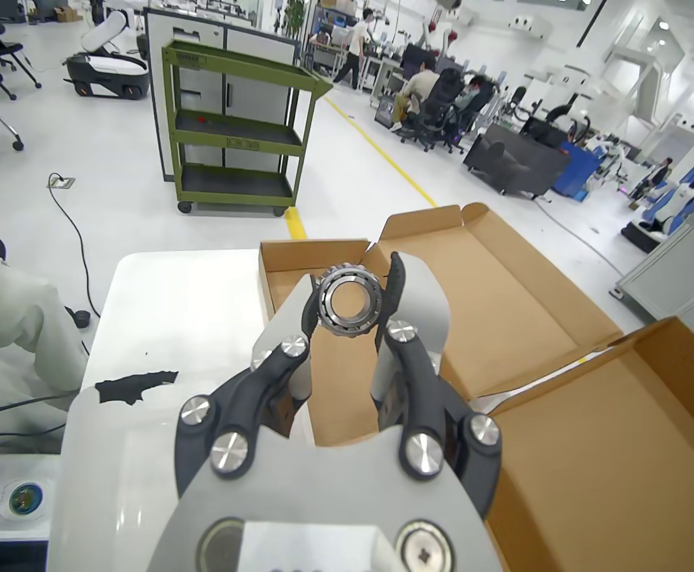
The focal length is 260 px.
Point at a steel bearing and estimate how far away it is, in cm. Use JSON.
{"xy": [358, 324], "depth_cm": 12.2}
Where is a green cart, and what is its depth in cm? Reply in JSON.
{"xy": [198, 183], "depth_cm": 138.2}
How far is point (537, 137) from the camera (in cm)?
247.5
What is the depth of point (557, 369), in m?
0.301
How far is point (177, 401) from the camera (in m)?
0.303
